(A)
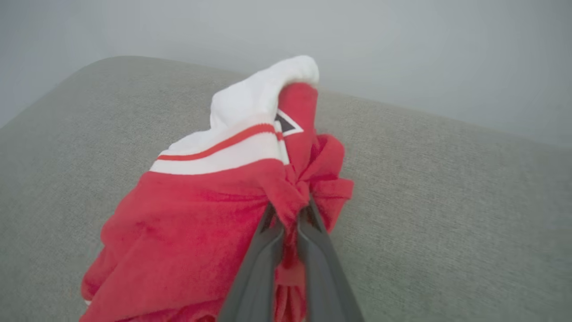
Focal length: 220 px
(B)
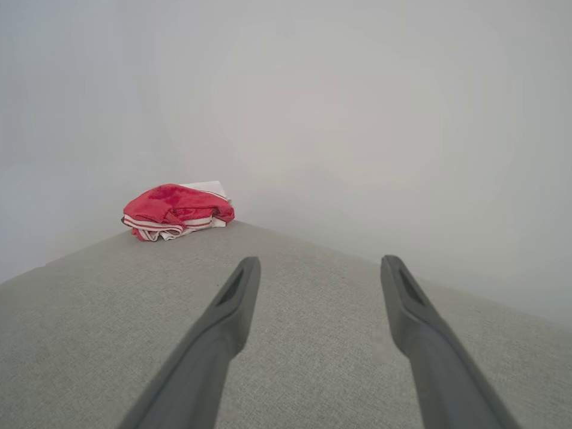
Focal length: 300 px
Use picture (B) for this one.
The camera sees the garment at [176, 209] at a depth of 53.0 cm.
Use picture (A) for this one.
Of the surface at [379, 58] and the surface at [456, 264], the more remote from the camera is the surface at [379, 58].
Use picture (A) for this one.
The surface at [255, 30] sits 44.7 cm from the camera.
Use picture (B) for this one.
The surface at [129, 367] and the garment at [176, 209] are 29.3 cm apart.
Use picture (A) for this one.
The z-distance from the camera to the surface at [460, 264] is 16.4 cm.
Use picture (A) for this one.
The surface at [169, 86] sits 34.8 cm from the camera.
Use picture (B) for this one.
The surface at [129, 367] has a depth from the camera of 28.2 cm.
